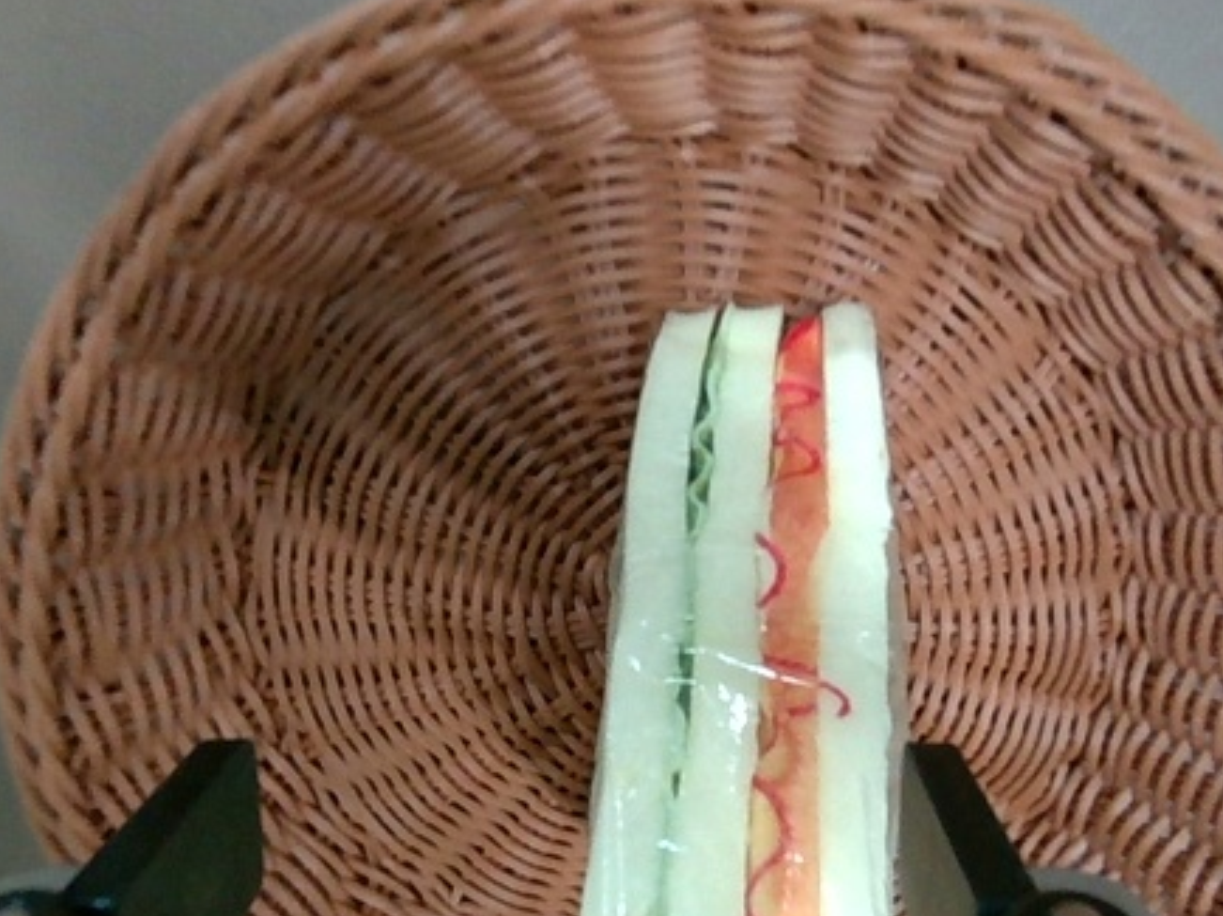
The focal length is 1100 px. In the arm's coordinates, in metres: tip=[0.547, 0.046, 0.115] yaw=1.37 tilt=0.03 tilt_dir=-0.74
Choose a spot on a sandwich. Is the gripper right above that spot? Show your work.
Sandwich: at (745, 706)
Spot straight below the gripper: (603, 665)
Error right in the image ≈ 0.025 m
Error up in the image ≈ -0.003 m
Image right, in the arm's axes = (cos(yaw), sin(yaw)) = (cos(1.37), sin(1.37)) = (0.199, 0.980)
Image up, in the arm's axes = (-sin(yaw), cos(yaw)) = (-0.980, 0.199)
Move = error right * image right + error up * image up = 0.025 * (0.199, 0.980) + (-0.003) * (-0.980, 0.199) = (0.008, 0.024) m
New position = tip + move = (0.547, 0.046) + (0.008, 0.024) = (0.555, 0.070) m
Distance to move = sqrt(0.008^2 + 0.024^2) = 0.025 m
Lined up (within 0.02 m)? 0.025 >= 0.02, so no
